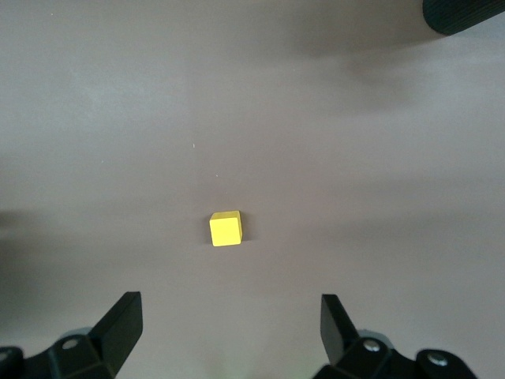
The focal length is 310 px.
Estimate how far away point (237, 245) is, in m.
0.591
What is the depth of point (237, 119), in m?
0.542
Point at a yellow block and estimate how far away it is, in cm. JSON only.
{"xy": [225, 223], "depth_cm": 52.7}
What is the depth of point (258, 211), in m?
0.576
